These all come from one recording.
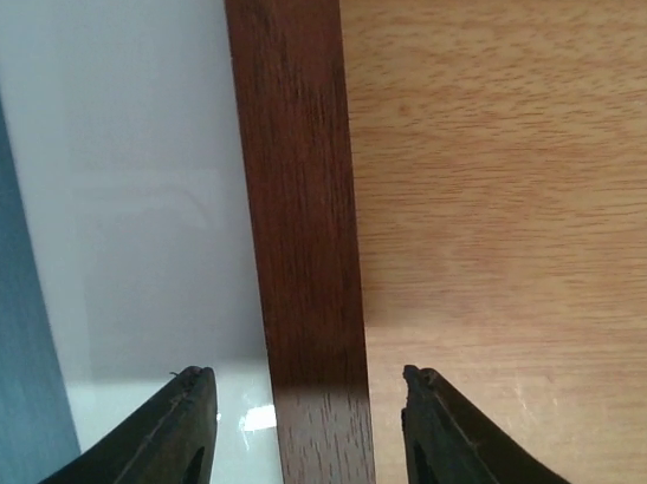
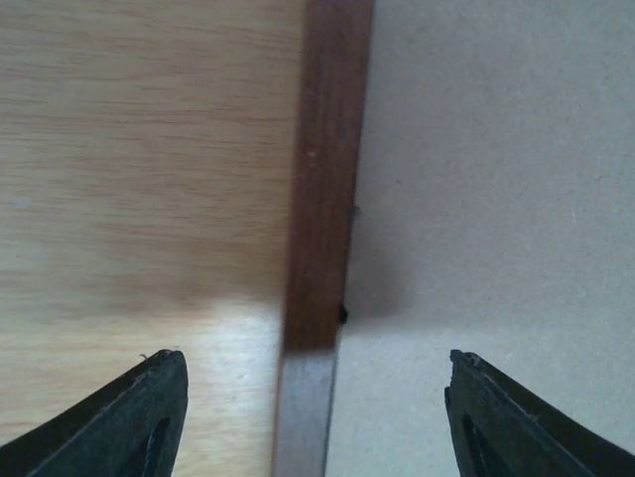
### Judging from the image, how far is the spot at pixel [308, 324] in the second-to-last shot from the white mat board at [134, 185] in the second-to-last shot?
0.050 metres

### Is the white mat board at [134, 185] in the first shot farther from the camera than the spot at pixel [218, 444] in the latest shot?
No

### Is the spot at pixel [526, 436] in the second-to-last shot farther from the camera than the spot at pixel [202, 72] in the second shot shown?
Yes

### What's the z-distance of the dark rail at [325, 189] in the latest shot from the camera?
0.104 metres

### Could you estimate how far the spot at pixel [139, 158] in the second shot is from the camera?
0.106 metres

